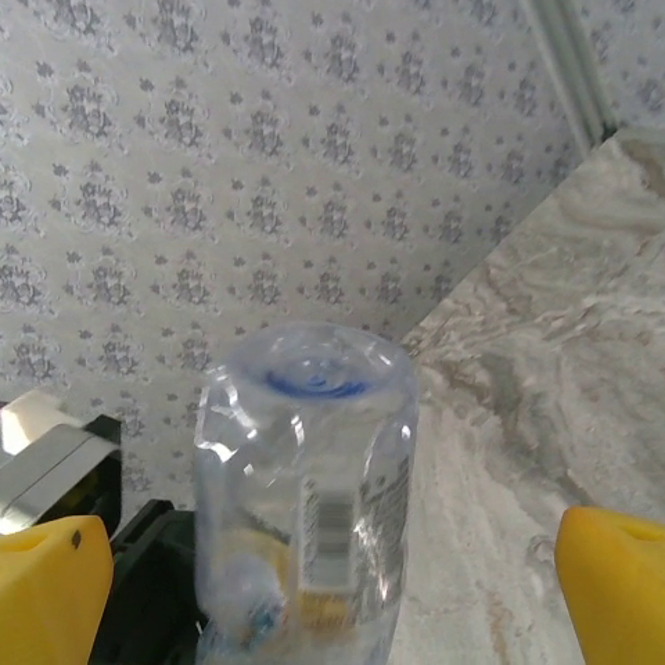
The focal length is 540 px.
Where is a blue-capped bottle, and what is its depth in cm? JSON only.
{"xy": [308, 412], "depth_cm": 11.2}
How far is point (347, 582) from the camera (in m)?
0.12
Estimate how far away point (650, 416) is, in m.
0.45
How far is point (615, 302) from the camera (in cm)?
53.7
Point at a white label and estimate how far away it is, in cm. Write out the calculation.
Pixel: (327, 509)
Edge pixels: (301, 535), (354, 536)
Size in the image = √((354 − 301)² + (536 − 535)²) = 53 px
Actual size ≈ 1.2 cm
Distance from the camera = focal length × actual size ÷ size in the image = 540 × 1.2 ÷ 53 = 12.2 cm
